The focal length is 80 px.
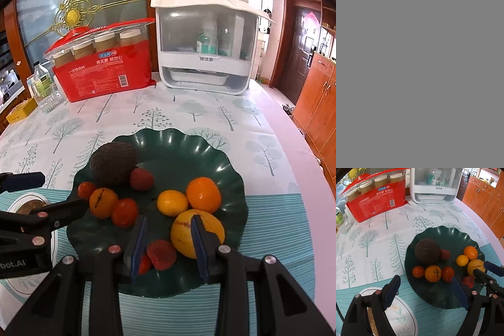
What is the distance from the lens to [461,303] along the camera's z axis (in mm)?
67

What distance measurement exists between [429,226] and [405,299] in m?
0.248

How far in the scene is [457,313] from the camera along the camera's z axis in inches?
5.62

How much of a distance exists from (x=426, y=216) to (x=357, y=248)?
12.09 inches

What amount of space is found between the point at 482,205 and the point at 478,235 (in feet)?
5.375

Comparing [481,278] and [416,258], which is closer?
[481,278]

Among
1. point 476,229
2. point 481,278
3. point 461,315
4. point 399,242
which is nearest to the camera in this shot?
point 481,278

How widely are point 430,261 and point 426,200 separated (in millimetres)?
359

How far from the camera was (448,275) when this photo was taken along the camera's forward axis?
0.540 feet

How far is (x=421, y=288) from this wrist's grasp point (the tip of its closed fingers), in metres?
0.054

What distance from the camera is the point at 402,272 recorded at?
20.0 cm

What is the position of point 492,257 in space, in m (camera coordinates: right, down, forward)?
(0.297, 0.019, 0.222)

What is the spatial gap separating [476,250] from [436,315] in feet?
0.665

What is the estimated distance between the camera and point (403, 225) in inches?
11.19

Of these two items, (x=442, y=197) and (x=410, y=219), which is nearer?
(x=410, y=219)

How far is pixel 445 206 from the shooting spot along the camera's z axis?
0.370 meters

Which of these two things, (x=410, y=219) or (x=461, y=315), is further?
(x=410, y=219)

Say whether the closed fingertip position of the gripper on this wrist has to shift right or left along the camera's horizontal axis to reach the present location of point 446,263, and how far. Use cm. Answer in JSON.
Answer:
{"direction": "right", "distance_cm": 6.1}

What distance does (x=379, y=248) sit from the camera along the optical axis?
0.773ft

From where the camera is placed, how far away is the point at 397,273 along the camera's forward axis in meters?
0.199

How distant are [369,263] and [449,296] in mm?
242

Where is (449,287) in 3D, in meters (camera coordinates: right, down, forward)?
(0.074, 0.088, 0.174)

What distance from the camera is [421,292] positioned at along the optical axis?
0.156 metres

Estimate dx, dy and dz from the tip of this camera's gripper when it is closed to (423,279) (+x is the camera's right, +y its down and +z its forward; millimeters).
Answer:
(0, 25, 51)

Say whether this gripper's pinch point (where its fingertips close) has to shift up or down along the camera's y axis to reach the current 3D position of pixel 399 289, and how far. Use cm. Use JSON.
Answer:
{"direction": "down", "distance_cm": 5.2}

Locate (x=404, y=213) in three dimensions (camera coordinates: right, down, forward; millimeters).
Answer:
(-72, -174, 325)

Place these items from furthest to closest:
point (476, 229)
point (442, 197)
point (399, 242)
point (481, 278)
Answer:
point (442, 197), point (476, 229), point (399, 242), point (481, 278)
